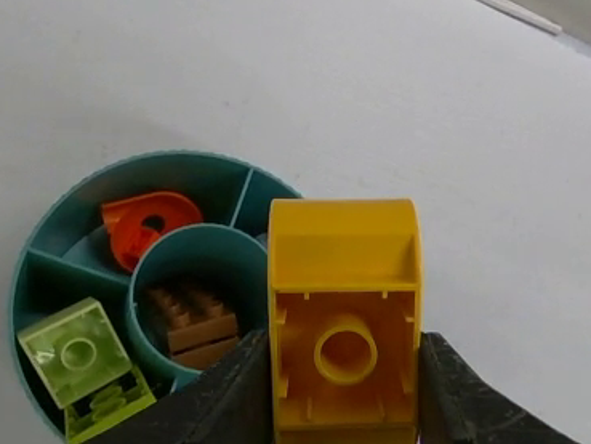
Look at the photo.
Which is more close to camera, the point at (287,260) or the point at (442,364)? The point at (442,364).
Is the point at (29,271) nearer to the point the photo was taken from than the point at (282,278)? No.
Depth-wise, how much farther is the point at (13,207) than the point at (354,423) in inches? 8.8 inches.
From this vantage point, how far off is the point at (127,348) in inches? 10.5 inches.
